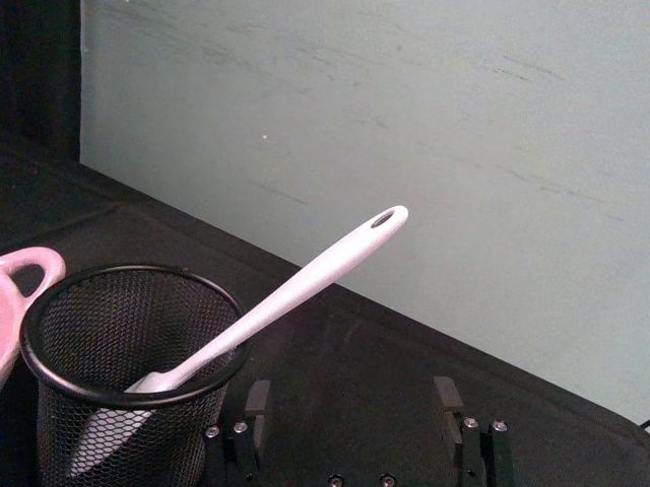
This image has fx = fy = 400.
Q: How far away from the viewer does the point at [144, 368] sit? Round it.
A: 22 centimeters
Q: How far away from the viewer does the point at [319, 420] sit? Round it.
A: 29 centimeters
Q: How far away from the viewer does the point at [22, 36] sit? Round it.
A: 72 centimeters
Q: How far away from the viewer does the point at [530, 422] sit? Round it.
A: 35 centimeters
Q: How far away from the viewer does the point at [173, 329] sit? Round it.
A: 22 centimeters
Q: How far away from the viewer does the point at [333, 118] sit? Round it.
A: 69 centimeters
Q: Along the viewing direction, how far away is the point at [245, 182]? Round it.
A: 79 centimeters
